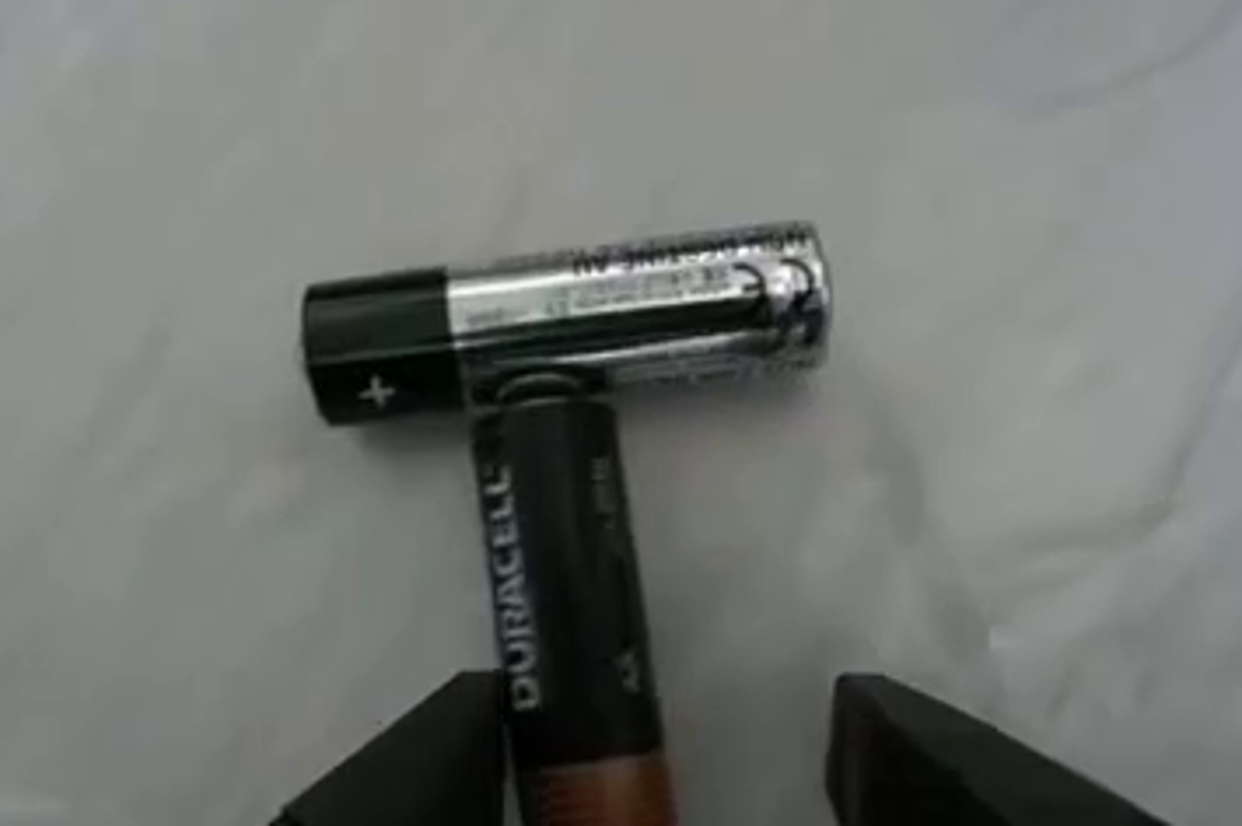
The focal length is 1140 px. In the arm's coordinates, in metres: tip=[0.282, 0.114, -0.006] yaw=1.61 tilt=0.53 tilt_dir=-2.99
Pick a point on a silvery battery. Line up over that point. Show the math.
Silvery battery: pixel (694, 306)
Where the gripper would land: (661, 722)
Gap right in the image ≈ 0.003 m
Gap up in the image ≈ 0.037 m
Image right, in the arm's axes = (cos(yaw), sin(yaw)) = (cos(1.61), sin(1.61)) = (-0.039, 0.999)
Image up, in the arm's axes = (-sin(yaw), cos(yaw)) = (-0.999, -0.039)
Move = gap right * image right + gap up * image up = 0.003 * (-0.039, 0.999) + 0.037 * (-0.999, -0.039) = (-0.037, 0.002) m
New position = tip + move = (0.282, 0.114) + (-0.037, 0.002) = (0.245, 0.116) m
Distance to move = sqrt((-0.037)^2 + 0.002^2) = 0.037 m
Lined up to begin with (within 0.02 m)? 0.037 >= 0.02, so no
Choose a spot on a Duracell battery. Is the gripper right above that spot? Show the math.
Duracell battery: pixel (600, 824)
Where the gripper would land: (661, 722)
Gap right in the image ≈ -0.006 m
Gap up in the image ≈ -0.009 m
Image right, in the arm's axes = (cos(yaw), sin(yaw)) = (cos(1.61), sin(1.61)) = (-0.039, 0.999)
Image up, in the arm's axes = (-sin(yaw), cos(yaw)) = (-0.999, -0.039)
Move = gap right * image right + gap up * image up = -0.006 * (-0.039, 0.999) + (-0.009) * (-0.999, -0.039) = (0.009, -0.006) m
New position = tip + move = (0.282, 0.114) + (0.009, -0.006) = (0.291, 0.108) m
Distance to move = sqrt(0.009^2 + (-0.006)^2) = 0.011 m
Lined up (within 0.02 m)? 0.011 < 0.02, so yes
